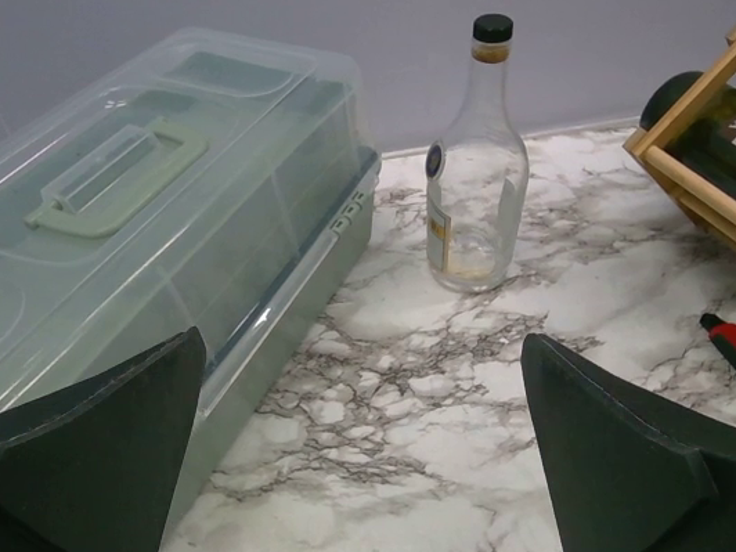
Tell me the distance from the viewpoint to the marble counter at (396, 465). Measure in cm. ~43.3 centimeters
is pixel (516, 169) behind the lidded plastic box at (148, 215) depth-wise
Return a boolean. True
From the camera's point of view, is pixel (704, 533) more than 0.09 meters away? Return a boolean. False
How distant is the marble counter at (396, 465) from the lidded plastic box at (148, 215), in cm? ~26.4 centimeters
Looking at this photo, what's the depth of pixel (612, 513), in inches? ~3.6 inches
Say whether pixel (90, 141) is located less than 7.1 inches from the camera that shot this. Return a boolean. False
